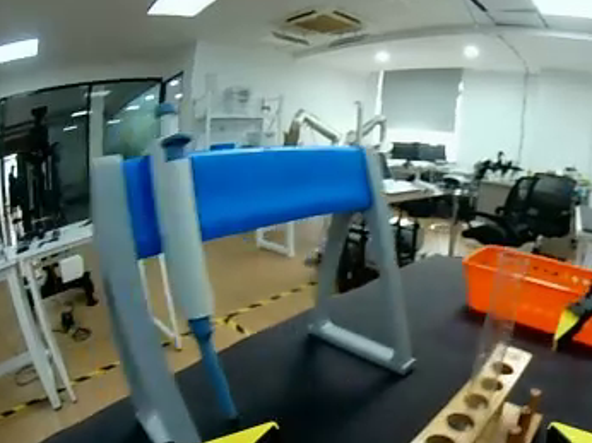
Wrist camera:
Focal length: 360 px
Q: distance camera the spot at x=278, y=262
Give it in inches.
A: 128.0 inches
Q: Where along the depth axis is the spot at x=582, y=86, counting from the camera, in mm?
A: 3633 millimeters
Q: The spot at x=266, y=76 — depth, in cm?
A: 509.6 centimeters
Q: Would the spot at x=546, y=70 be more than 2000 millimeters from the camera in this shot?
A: yes
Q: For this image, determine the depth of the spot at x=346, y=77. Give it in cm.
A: 601.7 centimeters
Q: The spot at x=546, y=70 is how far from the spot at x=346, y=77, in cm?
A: 325.9 centimeters
